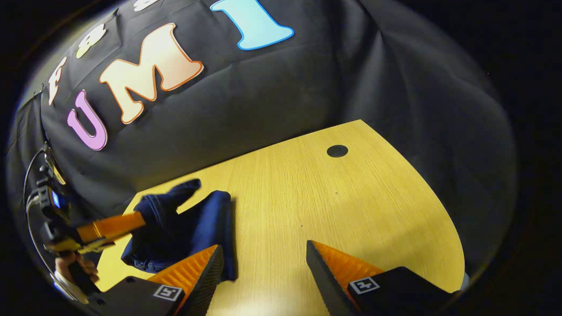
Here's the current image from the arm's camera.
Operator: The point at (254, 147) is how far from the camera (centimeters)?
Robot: Roughly 60.6 cm.
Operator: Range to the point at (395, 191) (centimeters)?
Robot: About 27.9 cm.
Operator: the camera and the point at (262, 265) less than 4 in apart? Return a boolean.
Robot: False
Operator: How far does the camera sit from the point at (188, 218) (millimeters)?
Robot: 334 mm from the camera.
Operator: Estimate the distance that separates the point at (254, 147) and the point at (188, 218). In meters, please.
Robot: ~0.358 m
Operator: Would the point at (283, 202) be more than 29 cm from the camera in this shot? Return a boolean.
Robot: True
